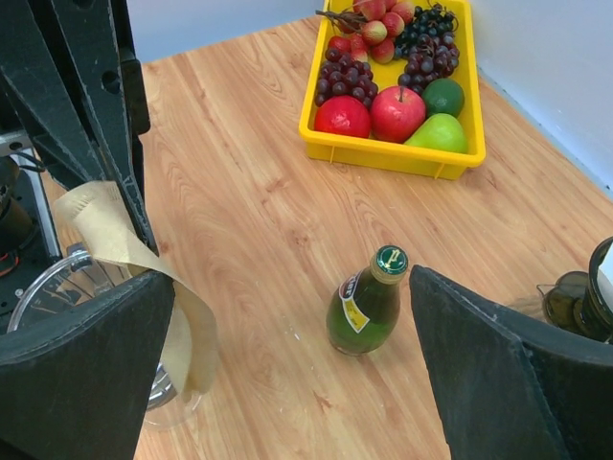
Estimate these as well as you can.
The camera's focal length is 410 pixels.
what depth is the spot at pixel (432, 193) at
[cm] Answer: Around 57.9 centimetres
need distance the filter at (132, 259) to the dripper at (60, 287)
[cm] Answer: Around 15.2 centimetres
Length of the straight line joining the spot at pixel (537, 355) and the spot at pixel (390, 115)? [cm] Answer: Around 52.6 centimetres
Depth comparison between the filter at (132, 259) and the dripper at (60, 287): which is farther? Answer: The dripper
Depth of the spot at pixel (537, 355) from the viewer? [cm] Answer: Around 7.5 centimetres
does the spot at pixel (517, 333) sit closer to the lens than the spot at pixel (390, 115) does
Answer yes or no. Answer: Yes
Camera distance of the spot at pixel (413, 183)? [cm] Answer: Around 58.5 centimetres
